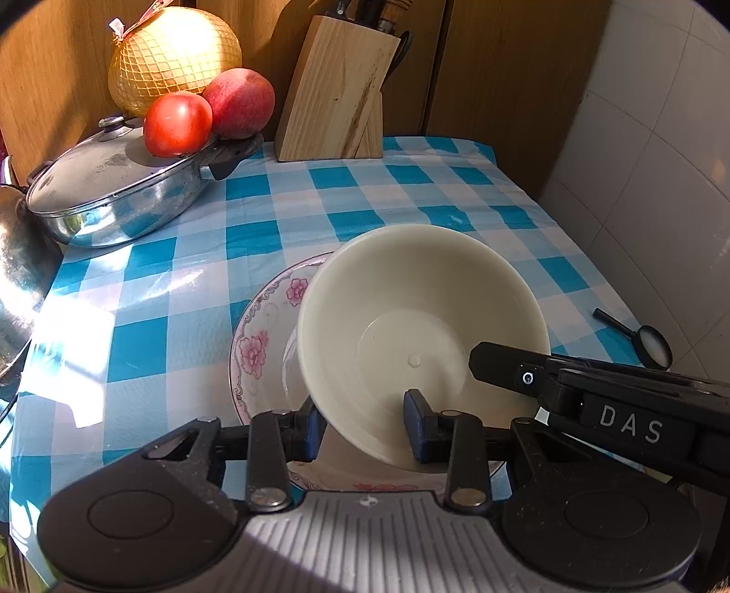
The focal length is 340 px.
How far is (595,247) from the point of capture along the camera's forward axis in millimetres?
626

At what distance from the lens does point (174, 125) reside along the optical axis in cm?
22.7

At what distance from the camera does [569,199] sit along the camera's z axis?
67.1cm

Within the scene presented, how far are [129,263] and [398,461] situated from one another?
326 millimetres

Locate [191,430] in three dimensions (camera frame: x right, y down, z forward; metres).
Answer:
(-0.051, 0.034, 0.085)

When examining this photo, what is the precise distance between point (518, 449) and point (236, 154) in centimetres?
35.7

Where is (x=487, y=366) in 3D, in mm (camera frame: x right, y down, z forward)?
(54, 23, 143)

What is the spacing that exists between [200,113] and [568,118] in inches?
29.19

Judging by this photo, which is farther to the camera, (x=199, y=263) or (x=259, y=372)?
(x=199, y=263)

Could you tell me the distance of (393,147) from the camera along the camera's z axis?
518mm

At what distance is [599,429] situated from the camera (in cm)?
8.1

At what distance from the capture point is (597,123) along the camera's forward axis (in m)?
0.522

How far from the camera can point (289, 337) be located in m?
0.220

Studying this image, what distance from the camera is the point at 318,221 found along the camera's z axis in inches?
14.05

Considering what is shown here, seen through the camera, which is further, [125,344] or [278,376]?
[125,344]

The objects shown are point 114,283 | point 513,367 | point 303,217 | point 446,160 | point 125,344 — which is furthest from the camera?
point 446,160

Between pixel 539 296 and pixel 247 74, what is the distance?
0.395 m
